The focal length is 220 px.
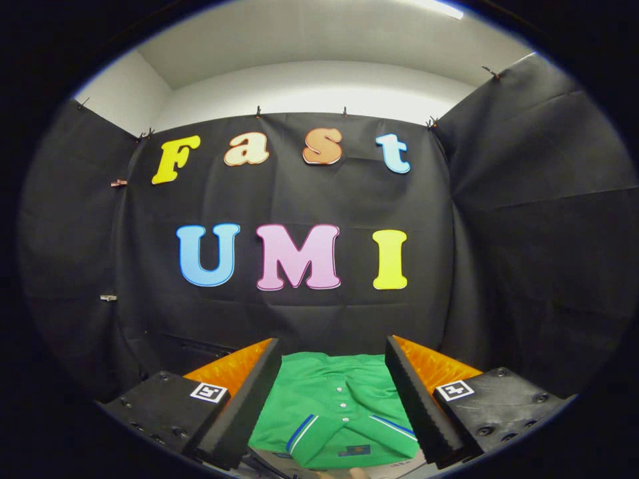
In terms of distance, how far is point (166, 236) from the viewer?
899 millimetres

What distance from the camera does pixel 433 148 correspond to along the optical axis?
41.60 inches

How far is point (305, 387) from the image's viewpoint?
0.291 m

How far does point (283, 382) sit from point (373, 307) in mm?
676

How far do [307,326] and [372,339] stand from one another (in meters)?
0.305

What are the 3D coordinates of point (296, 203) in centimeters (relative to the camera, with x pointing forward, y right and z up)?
(97.8, -10.6, 18.6)

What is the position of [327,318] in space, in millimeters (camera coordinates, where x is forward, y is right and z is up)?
(886, 32, -391)

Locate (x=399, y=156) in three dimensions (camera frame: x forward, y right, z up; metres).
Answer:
(1.051, 0.422, 0.528)

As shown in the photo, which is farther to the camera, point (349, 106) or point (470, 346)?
point (349, 106)

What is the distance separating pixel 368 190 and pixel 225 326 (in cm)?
99.1

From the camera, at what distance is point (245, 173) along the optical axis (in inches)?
38.98

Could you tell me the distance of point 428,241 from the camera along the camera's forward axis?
0.960 m

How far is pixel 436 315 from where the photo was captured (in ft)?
2.914

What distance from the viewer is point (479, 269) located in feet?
2.546

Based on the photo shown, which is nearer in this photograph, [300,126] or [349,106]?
[300,126]

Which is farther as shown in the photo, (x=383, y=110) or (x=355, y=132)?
(x=383, y=110)

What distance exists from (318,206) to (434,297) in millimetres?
743

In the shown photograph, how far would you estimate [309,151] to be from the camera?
1034 mm

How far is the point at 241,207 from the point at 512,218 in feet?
3.760

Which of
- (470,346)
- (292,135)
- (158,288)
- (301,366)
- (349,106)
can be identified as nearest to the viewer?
(301,366)

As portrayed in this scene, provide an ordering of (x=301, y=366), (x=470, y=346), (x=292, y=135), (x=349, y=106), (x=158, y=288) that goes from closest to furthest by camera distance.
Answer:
(x=301, y=366) < (x=470, y=346) < (x=158, y=288) < (x=292, y=135) < (x=349, y=106)

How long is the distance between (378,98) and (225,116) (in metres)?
1.072

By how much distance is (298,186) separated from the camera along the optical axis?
3.263 feet
